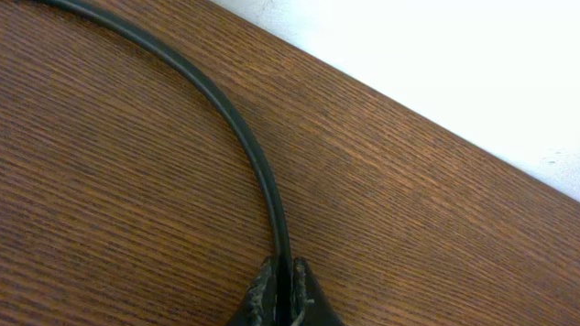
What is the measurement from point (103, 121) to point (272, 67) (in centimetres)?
6.6

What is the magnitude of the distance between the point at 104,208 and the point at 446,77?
135 mm

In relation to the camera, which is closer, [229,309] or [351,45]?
[229,309]

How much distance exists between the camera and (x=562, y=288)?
133 mm

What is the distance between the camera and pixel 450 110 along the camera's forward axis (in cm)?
13.6

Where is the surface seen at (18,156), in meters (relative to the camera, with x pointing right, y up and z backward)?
(-0.083, 0.002, -0.090)

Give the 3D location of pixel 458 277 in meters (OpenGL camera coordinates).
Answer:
(0.068, -0.047, -0.120)

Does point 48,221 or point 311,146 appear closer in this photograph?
point 48,221

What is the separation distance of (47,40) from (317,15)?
3.86 inches

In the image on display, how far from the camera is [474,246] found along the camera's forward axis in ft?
0.414

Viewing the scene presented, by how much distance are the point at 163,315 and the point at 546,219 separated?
0.170m

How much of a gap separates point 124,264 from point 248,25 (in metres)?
0.102

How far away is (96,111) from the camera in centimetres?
9.9

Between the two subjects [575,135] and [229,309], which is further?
[575,135]

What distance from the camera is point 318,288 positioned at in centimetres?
7.1

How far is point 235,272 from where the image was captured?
0.320 feet

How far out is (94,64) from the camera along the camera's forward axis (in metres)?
0.103

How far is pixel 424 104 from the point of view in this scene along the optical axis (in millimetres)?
138

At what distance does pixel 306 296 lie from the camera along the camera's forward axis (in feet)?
0.220

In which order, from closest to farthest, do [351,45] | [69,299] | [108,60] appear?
[69,299]
[108,60]
[351,45]

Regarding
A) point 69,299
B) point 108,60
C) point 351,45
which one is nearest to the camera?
point 69,299

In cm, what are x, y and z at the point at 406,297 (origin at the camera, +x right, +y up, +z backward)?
(4.4, -5.1, -11.2)

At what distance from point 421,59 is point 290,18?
56 millimetres
